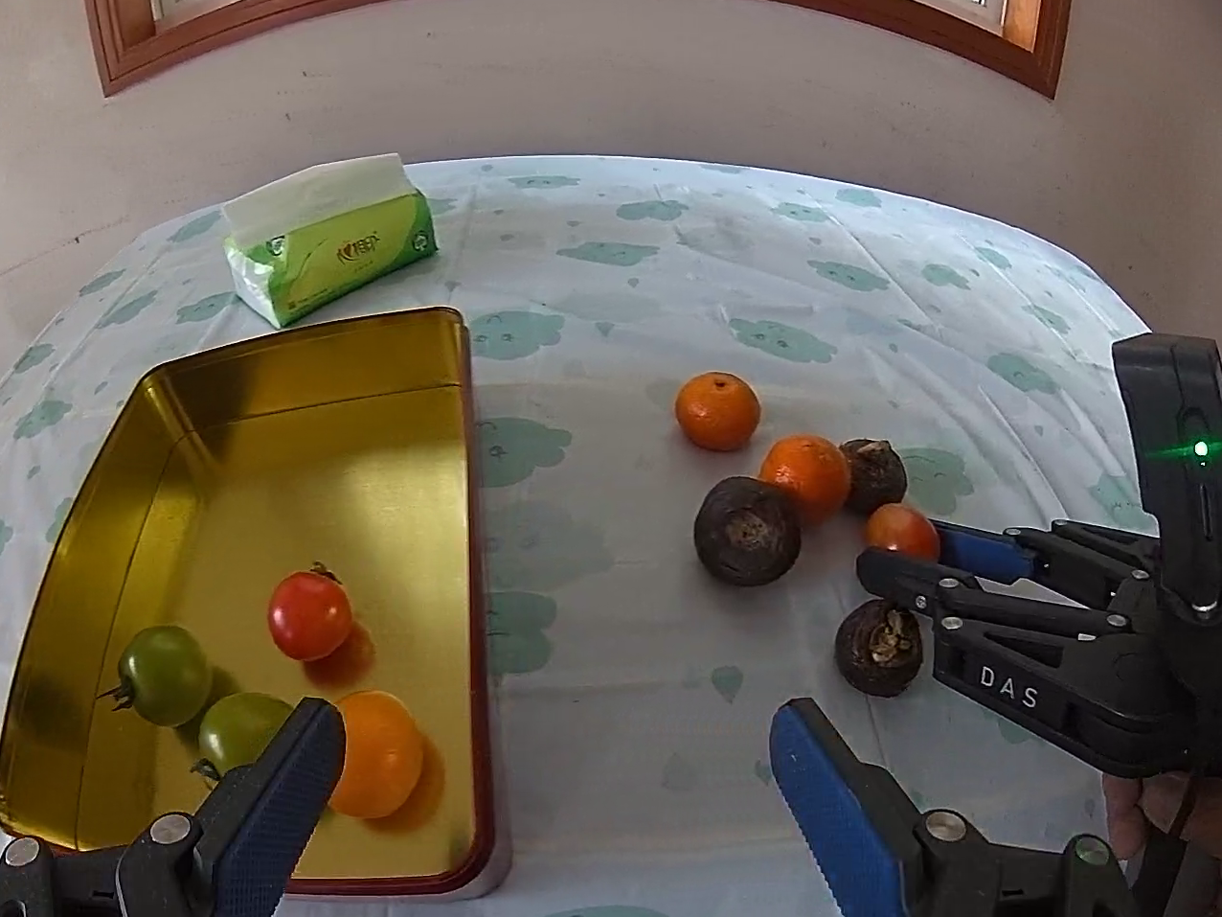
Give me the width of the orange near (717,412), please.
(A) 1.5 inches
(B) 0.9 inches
A
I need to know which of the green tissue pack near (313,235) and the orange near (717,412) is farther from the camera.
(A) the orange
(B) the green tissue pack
B
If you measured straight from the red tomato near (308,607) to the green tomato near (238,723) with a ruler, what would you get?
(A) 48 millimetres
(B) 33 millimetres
A
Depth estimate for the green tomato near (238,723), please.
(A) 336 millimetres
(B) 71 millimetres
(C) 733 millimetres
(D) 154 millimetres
D
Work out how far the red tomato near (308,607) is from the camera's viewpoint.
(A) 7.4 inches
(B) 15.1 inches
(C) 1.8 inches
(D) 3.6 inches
A
